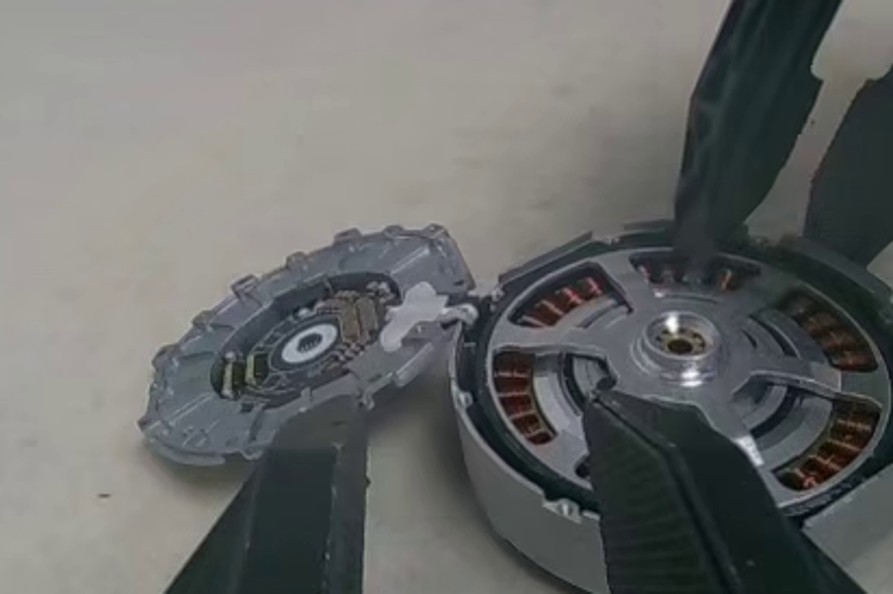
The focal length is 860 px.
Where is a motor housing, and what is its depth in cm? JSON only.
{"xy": [692, 391], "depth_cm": 17.3}
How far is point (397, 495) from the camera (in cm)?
19.7
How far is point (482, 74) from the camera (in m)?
0.362
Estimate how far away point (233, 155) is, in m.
0.345
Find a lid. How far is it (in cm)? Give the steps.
Pixel: (304, 354)
Endpoints: (141, 420), (464, 266)
Span in pixels = √((464 − 141)² + (420 − 266)²) = 358 px
Actual span ≈ 9.1 cm
Depth = focal length × actual span / span in pixels = 860 × 9.1 / 358 = 21.9 cm
